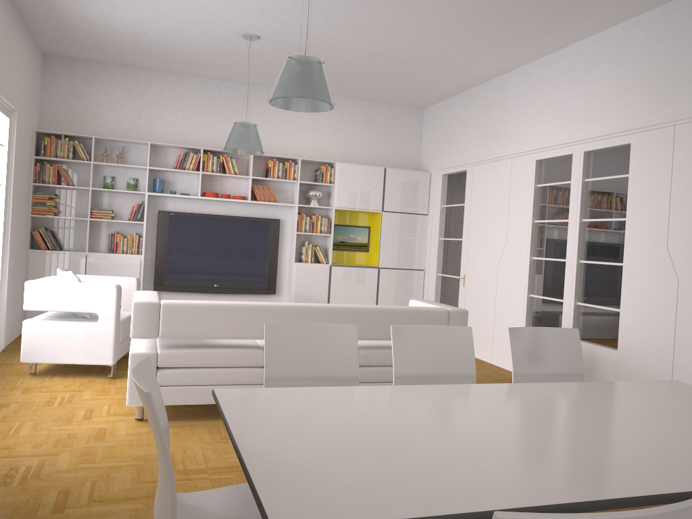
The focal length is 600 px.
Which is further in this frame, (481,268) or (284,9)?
(481,268)

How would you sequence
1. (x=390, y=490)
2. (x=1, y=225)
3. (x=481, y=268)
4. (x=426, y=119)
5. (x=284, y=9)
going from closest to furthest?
(x=390, y=490), (x=284, y=9), (x=1, y=225), (x=481, y=268), (x=426, y=119)

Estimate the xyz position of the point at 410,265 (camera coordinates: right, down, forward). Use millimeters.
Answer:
(962, 273, 8928)

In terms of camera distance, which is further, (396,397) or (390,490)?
(396,397)

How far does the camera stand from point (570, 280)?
19.5 feet

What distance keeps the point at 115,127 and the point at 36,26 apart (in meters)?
1.65

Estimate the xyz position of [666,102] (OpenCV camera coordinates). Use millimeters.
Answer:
(2646, -1193, 4945)

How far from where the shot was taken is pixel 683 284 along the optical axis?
469 cm

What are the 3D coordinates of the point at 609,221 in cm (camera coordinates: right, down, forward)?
(244, -24, 554)

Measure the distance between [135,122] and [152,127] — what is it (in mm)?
221

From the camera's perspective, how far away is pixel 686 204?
15.5 feet

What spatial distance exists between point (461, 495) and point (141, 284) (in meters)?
6.90

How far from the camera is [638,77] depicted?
5.25m

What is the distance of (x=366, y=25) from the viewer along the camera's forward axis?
593 centimetres

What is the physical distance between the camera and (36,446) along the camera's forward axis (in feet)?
11.8

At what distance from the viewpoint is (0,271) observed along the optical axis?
603cm

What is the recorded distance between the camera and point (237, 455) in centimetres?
173

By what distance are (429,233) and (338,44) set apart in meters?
3.40

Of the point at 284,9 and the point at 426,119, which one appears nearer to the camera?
the point at 284,9

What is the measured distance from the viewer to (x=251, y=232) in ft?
27.5

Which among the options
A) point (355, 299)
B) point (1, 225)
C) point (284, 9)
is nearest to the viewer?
point (284, 9)

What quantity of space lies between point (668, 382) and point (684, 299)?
1876 millimetres

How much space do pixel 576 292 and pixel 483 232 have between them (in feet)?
6.02
